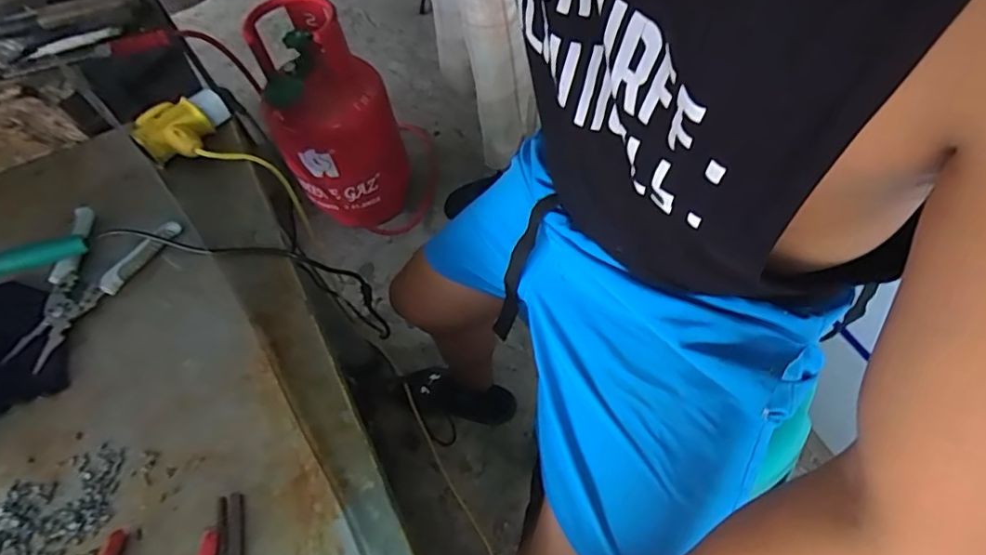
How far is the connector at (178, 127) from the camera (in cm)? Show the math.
Edges: (131, 136), (226, 109)
True size across the line of sight ~ 12.2 cm
Size in the image = sqrt((226 - 131)**2 + (136 - 109)**2) = 99 px
Focal length ~ 560 px
Depth = focal length * true size / size in the image = 560 * 12.2 / 99 = 69.0 cm
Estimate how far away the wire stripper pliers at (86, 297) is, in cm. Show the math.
Edges: (31, 372), (182, 226)
True size across the line of sight ~ 22.4 cm
Size in the image = sqrt((182 - 31)**2 + (372 - 226)**2) = 210 px
Depth = focal length * true size / size in the image = 560 * 22.4 / 210 = 59.7 cm
